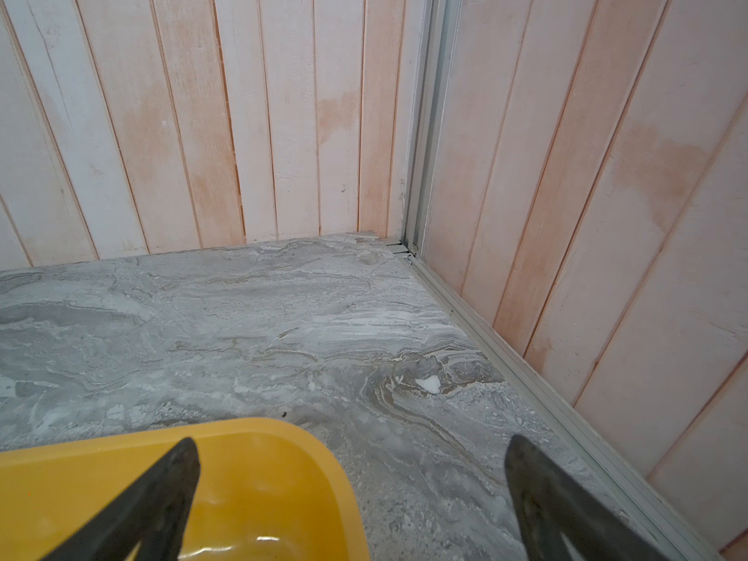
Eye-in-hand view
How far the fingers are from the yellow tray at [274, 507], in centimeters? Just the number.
10.5
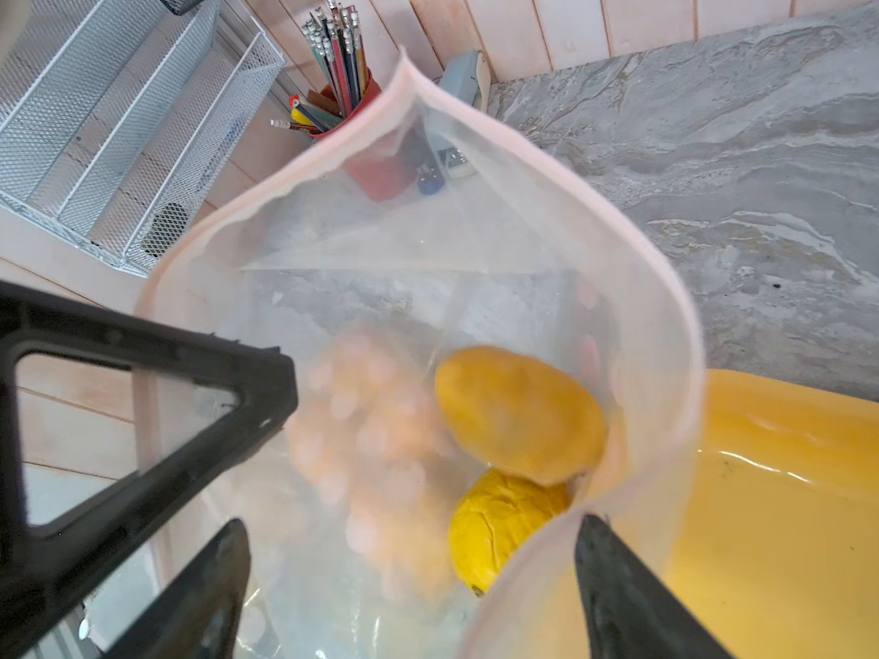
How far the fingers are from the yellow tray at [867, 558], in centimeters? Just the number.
26.0
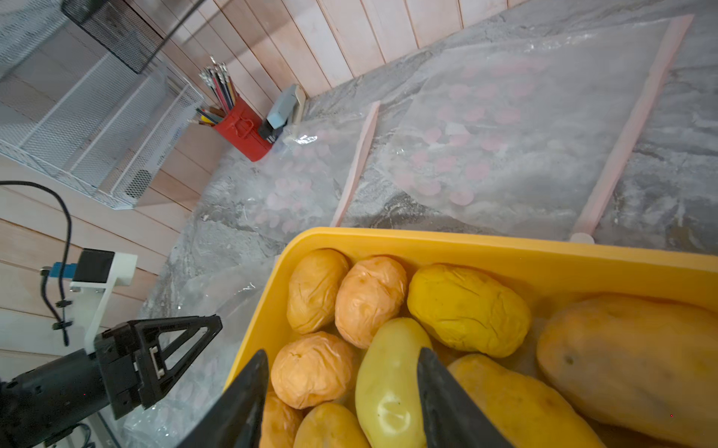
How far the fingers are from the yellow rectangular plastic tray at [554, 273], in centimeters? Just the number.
16.2
